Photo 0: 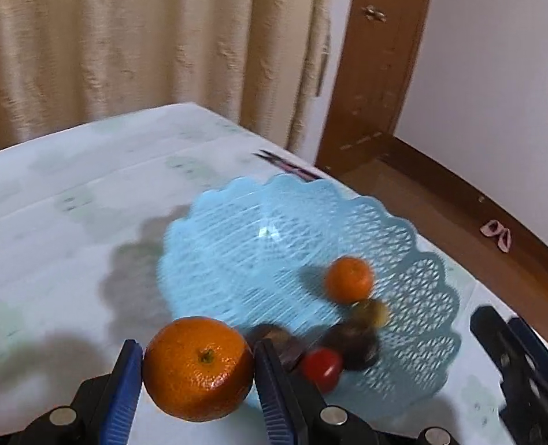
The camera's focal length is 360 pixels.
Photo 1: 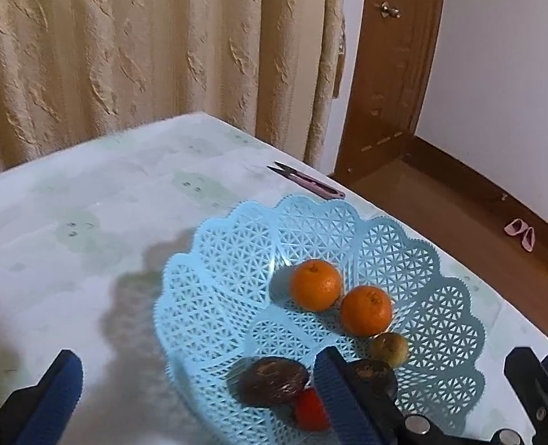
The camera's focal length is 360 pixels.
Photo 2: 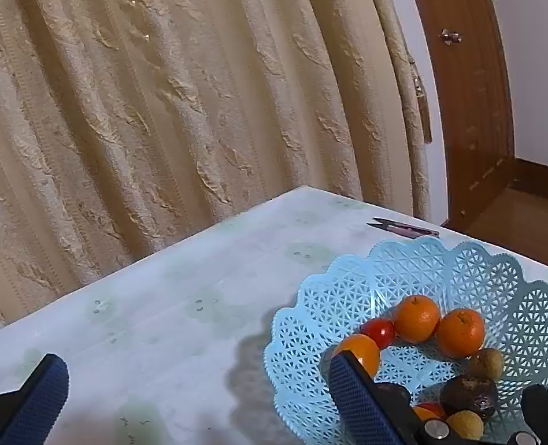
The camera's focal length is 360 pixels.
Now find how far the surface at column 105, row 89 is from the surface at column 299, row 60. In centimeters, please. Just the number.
44.4
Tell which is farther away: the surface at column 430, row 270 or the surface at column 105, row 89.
surface at column 105, row 89
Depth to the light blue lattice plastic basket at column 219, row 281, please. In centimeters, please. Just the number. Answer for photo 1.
24.8
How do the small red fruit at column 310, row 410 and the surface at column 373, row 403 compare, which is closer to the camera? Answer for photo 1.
surface at column 373, row 403
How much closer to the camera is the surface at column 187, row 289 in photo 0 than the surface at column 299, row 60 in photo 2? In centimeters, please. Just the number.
56.6
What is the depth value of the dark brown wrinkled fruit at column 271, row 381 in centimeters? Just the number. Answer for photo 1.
18.8
